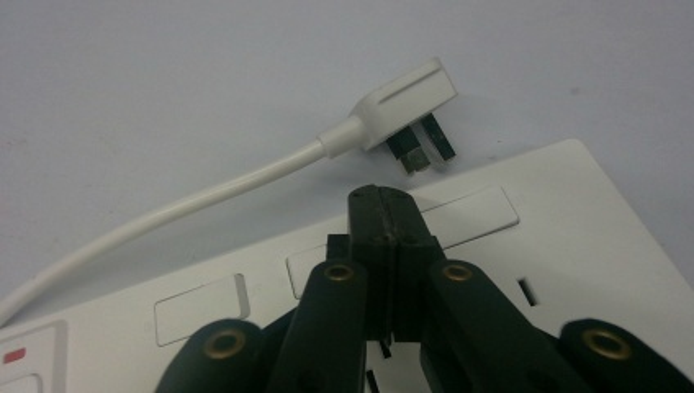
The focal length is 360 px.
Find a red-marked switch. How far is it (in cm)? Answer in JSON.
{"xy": [18, 354], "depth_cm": 10.9}
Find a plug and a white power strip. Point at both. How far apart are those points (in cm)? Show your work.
Plug: pixel (401, 103), depth ≈ 12.3 cm
White power strip: pixel (534, 216), depth ≈ 11.0 cm
Difference across the image ≈ 5.5 cm
Depth difference = 12.3 - 11.0 = 1.3 cm
Straight-line distance = √(difference across the image² + depth difference²) = √(5.5² + 1.3²) = 5.7 cm
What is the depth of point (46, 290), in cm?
14.6
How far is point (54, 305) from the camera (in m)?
0.142
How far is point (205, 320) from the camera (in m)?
0.108
